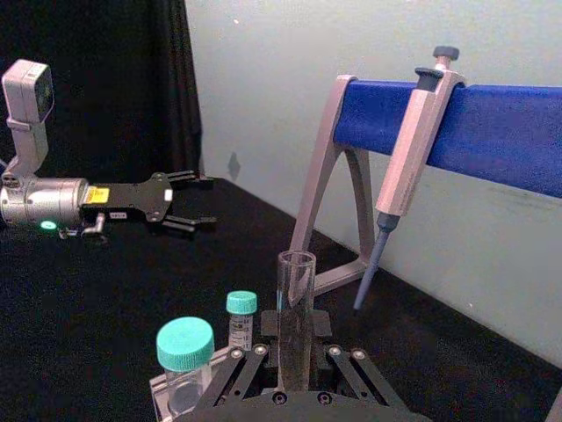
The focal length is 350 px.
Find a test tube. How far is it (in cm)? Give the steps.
Location: (295, 352)
Edge pixels: (278, 320), (312, 321)
Span in the image = √((312 - 278)² + (321 - 320)²) = 34 px
Physical span ≈ 1.4 cm
Depth = focal length · physical span / span in the image = 350 · 1.4 / 34 = 14.4 cm
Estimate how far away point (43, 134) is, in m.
0.339
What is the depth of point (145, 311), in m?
0.419
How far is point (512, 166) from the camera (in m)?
0.238
